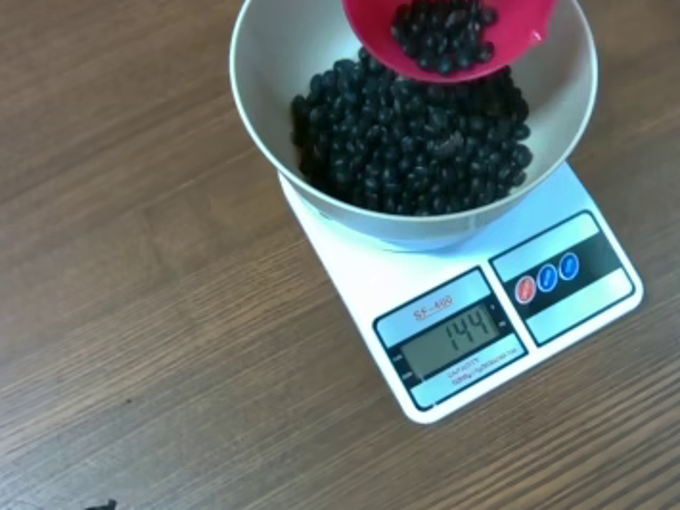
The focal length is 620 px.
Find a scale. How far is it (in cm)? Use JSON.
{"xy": [474, 307], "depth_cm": 33.6}
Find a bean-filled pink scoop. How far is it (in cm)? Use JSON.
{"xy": [466, 23], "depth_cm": 27.9}
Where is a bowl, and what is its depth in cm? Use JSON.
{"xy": [295, 37], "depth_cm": 31.8}
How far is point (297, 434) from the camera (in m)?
0.332
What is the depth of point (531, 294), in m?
0.341
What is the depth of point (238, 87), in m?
0.271
